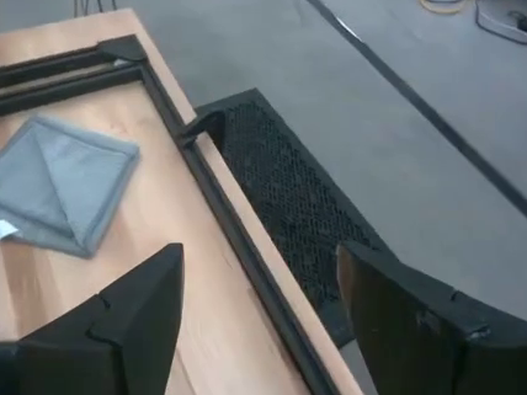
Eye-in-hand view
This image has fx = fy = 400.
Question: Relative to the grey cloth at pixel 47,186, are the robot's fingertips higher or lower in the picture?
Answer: Lower.

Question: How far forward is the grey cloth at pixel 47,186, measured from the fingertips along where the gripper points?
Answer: ~33.2 centimetres.

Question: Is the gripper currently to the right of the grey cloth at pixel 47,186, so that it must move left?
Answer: Yes.

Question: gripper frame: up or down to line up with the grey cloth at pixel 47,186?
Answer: Down.

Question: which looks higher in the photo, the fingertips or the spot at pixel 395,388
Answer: The fingertips.

